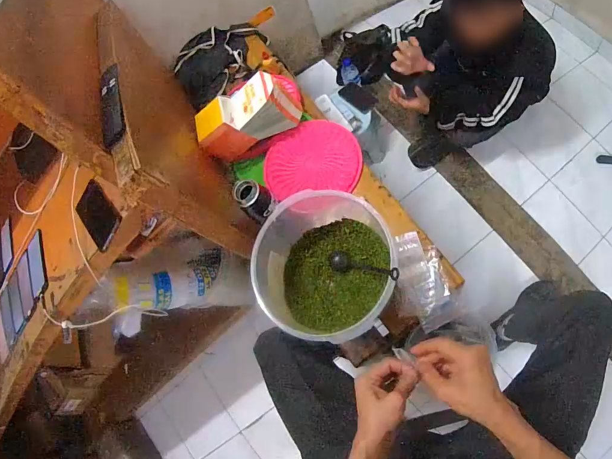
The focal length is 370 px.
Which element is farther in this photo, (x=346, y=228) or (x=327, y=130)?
(x=327, y=130)

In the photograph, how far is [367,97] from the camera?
1423mm

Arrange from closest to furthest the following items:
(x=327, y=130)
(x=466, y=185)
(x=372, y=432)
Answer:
1. (x=372, y=432)
2. (x=327, y=130)
3. (x=466, y=185)

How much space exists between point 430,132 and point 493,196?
1.117 ft

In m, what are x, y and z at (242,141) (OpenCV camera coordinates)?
(-0.168, -0.215, 0.909)

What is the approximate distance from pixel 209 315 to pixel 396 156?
3.045 ft

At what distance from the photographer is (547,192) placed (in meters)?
1.15

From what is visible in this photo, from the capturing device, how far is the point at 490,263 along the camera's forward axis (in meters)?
1.12

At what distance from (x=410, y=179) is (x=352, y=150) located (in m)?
0.53

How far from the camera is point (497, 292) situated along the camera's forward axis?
3.431ft

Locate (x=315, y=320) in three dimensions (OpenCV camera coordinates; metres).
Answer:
(0.012, 0.166, 0.673)

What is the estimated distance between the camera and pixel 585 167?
112.6cm

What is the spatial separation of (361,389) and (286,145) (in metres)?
0.67

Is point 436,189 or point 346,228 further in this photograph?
point 436,189

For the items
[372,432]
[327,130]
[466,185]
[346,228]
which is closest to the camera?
[372,432]

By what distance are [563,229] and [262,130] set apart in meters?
1.05

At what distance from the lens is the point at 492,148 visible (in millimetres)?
1301

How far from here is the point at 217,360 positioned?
1.27 metres

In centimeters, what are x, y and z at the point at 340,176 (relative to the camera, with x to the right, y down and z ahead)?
(8.2, -12.8, 89.0)

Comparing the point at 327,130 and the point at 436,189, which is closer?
the point at 327,130

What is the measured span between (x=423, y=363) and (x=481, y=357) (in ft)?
0.27

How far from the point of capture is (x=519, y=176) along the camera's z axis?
1.22 metres

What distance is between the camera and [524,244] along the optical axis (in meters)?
1.11
